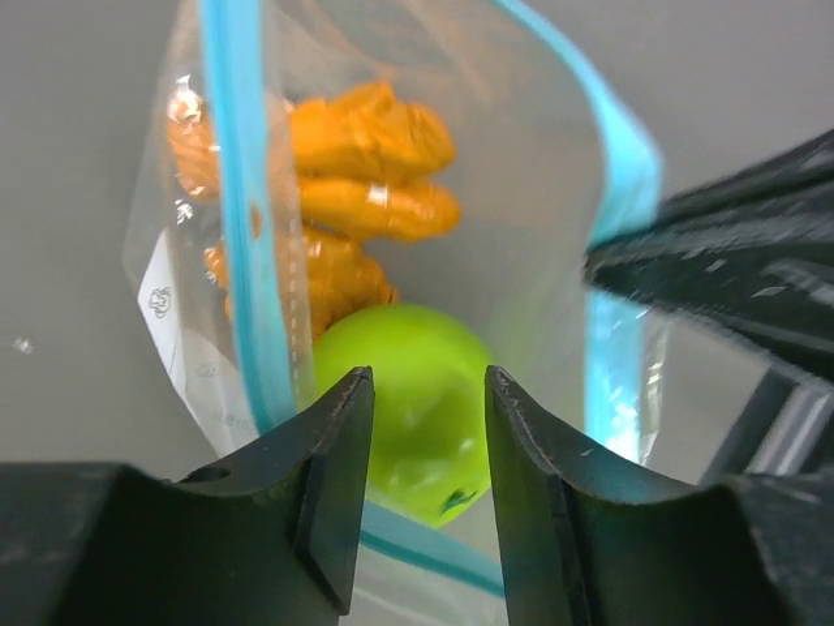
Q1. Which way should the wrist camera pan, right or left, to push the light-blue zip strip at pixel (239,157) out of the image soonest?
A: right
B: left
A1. A

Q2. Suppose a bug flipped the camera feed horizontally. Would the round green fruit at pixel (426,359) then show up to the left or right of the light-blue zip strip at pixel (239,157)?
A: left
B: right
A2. A

